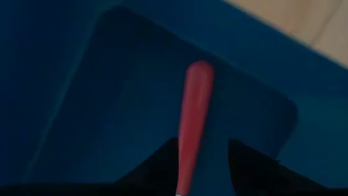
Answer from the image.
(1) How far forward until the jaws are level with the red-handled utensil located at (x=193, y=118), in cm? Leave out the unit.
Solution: 3.7
